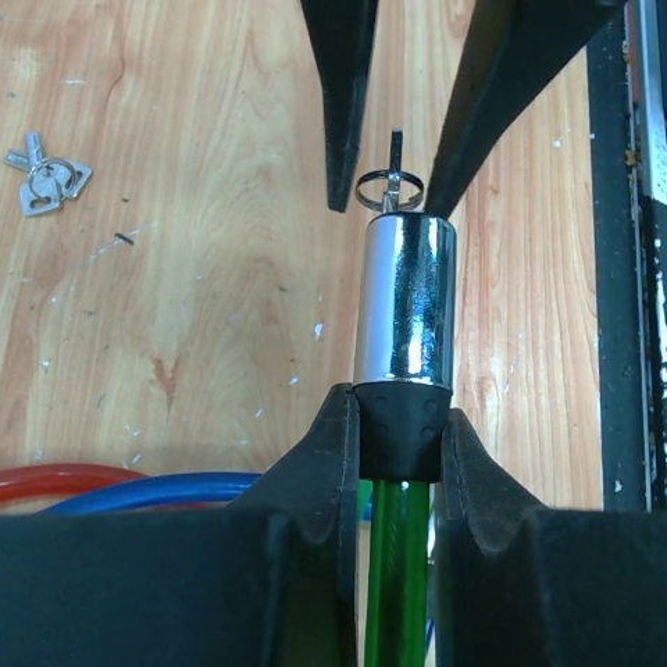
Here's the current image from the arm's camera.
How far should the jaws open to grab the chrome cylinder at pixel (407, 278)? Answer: 0.020 m.
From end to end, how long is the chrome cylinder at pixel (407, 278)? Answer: 0.037 m.
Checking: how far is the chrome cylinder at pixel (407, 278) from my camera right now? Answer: 0.126 m.
